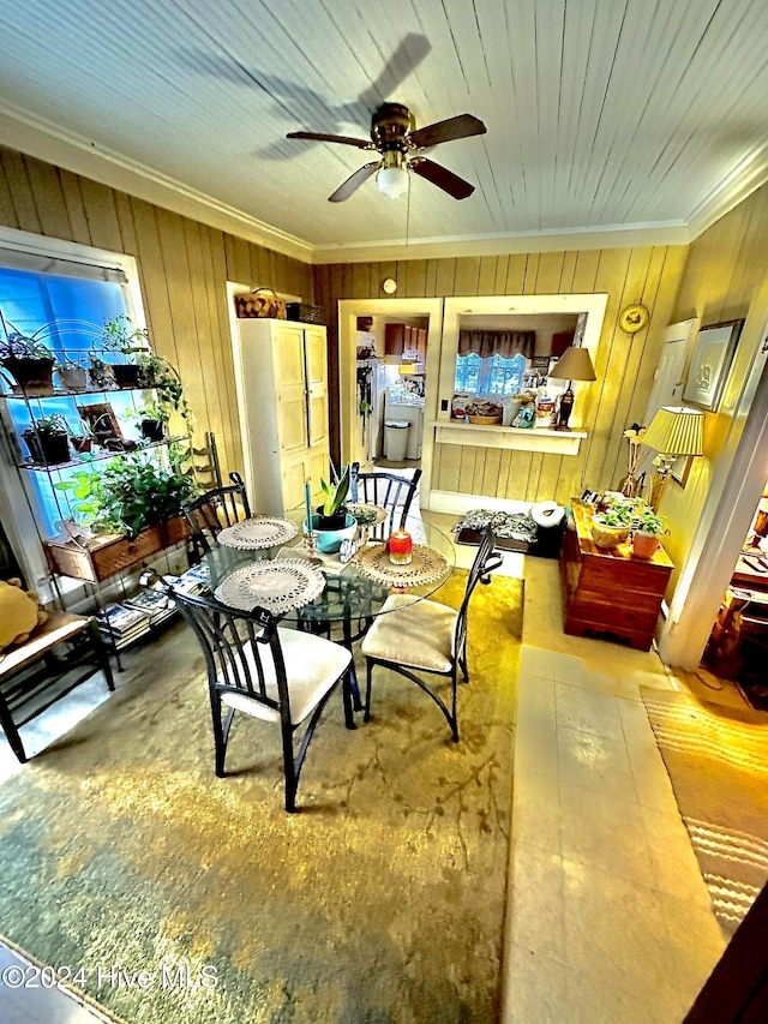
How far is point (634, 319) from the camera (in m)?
3.40
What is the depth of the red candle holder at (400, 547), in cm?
193.3
